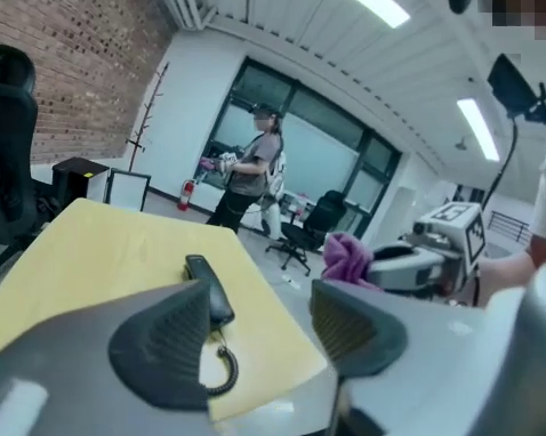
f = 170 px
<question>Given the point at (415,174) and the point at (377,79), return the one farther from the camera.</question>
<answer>the point at (415,174)</answer>
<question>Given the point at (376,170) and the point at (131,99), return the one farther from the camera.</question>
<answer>the point at (376,170)</answer>
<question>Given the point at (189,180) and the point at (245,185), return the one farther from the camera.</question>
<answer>the point at (189,180)</answer>
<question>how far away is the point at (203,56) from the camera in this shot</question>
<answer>1.74 m</answer>
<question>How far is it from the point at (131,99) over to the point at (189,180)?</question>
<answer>1.39 m</answer>
